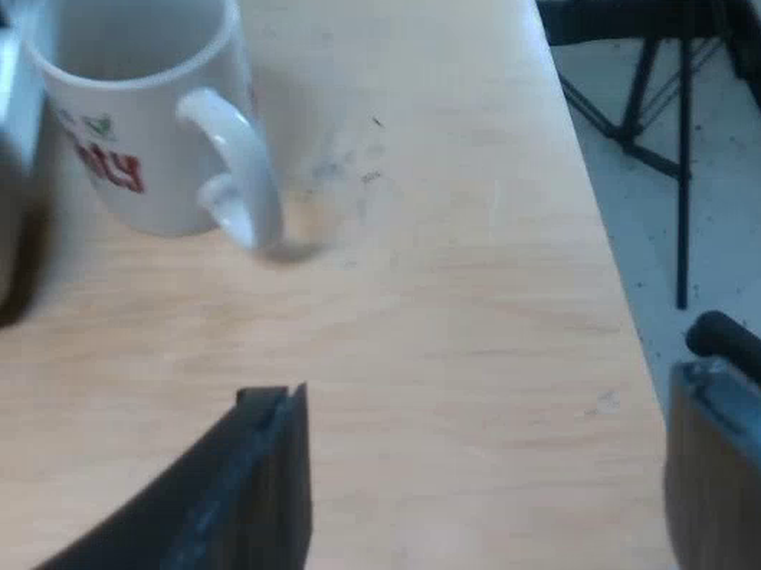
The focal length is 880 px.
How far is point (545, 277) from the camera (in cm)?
40.7
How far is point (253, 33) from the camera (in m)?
0.492
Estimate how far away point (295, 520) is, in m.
0.114
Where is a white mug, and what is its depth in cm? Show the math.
Pixel: (134, 82)
Edges: (66, 127), (251, 87)
Size in the image = sqrt((251 - 66)**2 + (127 - 87)**2) = 189 px
Actual size ~ 7.5 cm
Distance = focal length * actual size / size in the image = 880 * 7.5 / 189 = 34.9 cm
